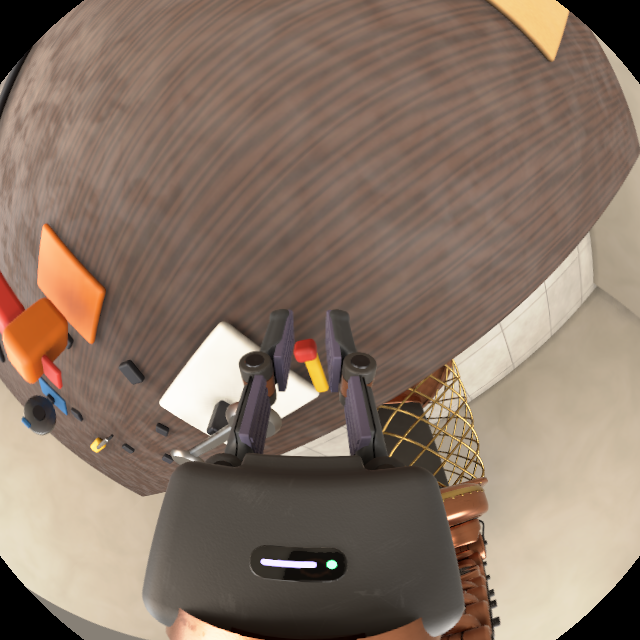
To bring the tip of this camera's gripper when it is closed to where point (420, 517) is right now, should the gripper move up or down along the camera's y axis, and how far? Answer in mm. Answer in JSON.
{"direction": "down", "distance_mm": 31}

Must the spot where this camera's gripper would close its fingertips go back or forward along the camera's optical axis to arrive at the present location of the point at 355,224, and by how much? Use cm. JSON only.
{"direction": "forward", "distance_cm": 1.9}

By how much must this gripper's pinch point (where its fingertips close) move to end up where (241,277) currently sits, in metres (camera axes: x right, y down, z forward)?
(-0.054, -0.044, 0.039)

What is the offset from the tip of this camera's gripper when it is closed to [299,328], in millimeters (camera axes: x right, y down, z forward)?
(-11, -5, 64)

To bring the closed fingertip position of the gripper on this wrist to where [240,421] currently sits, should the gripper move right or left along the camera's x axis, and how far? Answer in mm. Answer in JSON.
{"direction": "left", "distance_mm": 21}

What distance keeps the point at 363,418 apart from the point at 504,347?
160.6 cm

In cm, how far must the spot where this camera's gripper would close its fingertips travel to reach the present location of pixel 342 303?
6.2

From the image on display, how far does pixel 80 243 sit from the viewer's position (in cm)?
14.4

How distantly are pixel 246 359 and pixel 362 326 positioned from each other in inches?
4.75

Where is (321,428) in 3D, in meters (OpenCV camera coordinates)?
(0.002, 0.136, 0.280)

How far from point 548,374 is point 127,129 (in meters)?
2.005

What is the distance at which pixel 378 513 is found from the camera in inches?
1.52

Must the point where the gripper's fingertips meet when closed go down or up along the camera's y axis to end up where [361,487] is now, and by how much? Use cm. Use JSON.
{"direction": "down", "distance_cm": 2.6}

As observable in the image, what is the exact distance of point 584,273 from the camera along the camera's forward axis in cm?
89.5

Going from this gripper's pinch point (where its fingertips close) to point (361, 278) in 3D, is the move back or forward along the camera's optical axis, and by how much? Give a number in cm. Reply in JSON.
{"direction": "forward", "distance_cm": 4.1}

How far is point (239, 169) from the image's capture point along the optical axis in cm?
13.2

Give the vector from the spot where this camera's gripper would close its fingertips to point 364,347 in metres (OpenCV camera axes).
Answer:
(0.046, 0.013, 0.076)

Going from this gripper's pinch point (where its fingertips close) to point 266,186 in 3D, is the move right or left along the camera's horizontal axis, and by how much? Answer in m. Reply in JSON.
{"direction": "left", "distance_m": 0.029}

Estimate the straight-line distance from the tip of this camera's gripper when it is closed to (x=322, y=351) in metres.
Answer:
0.079

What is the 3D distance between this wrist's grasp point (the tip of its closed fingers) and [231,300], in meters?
0.086
